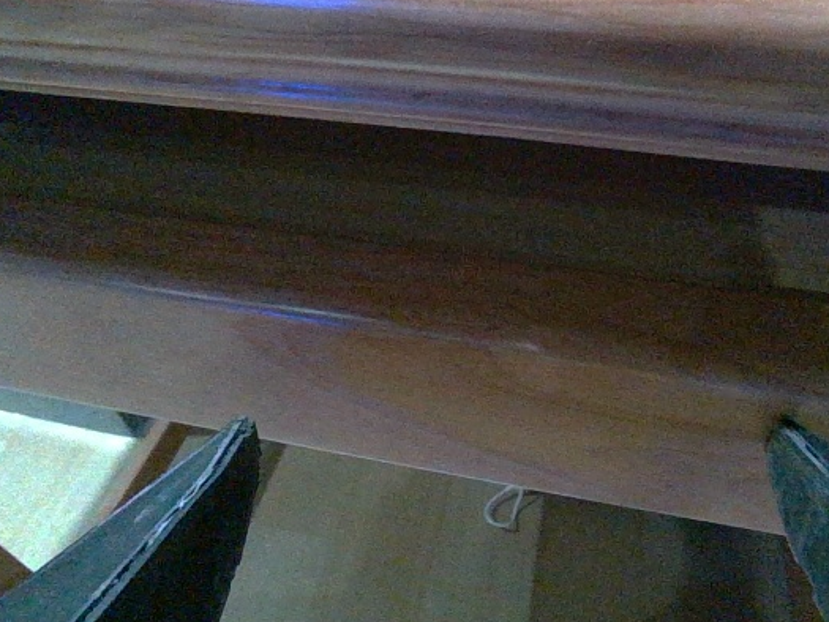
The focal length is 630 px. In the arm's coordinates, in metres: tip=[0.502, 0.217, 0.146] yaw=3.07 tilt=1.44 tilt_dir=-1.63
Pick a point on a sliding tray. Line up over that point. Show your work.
Sliding tray: at (472, 371)
Where the gripper would land: (507, 442)
Offset right in the picture: about -0.005 m
Offset up in the picture: about 0.012 m
Picture right, in the arm's axes = (cos(yaw), sin(yaw)) = (cos(3.07), sin(3.07)) = (-0.997, 0.072)
Picture up, in the arm's axes = (-sin(yaw), cos(yaw)) = (-0.072, -0.997)
Move = offset right * picture right + offset up * picture up = -0.005 * (-0.997, 0.072) + 0.012 * (-0.072, -0.997) = (0.004, -0.012) m
Goal = tip + move = (0.502, 0.217) + (0.004, -0.012) = (0.506, 0.205) m
Distance to move = sqrt(0.004^2 + (-0.012)^2) = 0.013 m
Lined up to begin with (within 0.02 m)? 0.013 < 0.02, so yes
